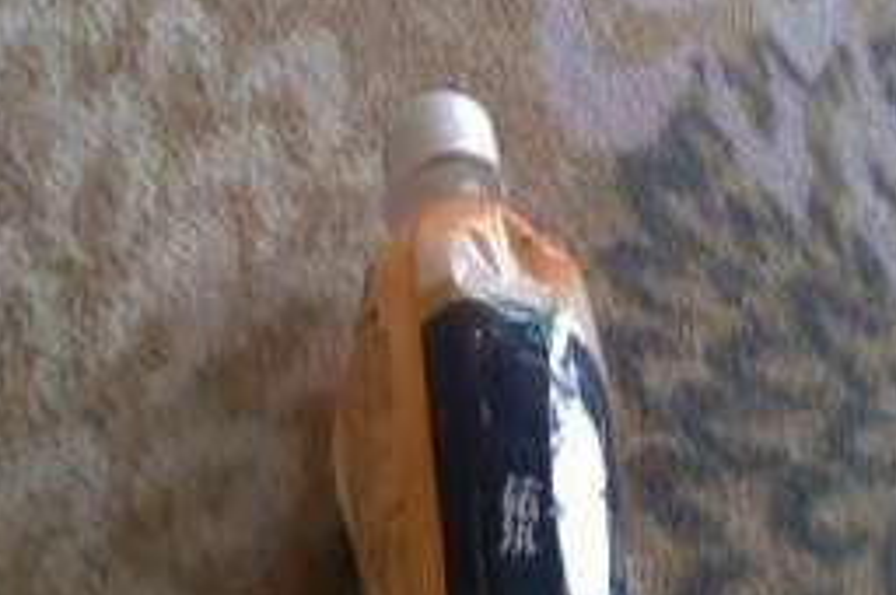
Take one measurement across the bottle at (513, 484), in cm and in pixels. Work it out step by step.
Physical size ≈ 5.5 cm
Endpoints: (341, 502), (613, 475)
Size in the image = √((613 − 341)² + (502 − 475)²) = 273 px
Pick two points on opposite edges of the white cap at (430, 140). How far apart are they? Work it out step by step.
Physical size ≈ 2.6 cm
Endpoints: (385, 153), (490, 124)
Size in the image = √((490 − 385)² + (153 − 124)²) = 109 px
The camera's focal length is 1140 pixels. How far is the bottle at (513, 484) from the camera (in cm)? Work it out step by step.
Distance from the camera = focal length × physical size / size in the image = 1140 × 5.5 / 273 = 23.0 cm
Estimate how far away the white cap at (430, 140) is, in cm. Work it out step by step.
Distance from the camera = focal length × physical size / size in the image = 1140 × 2.6 / 109 = 27.2 cm
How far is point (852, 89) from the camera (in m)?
0.414
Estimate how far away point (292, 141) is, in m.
0.311
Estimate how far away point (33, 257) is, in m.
0.268
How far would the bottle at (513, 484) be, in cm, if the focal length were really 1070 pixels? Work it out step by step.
Distance from the camera = focal length × physical size / size in the image = 1070 × 5.5 / 273 = 21.6 cm
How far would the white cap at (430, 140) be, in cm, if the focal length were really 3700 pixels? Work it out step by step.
Distance from the camera = focal length × physical size / size in the image = 3700 × 2.6 / 109 = 88.3 cm
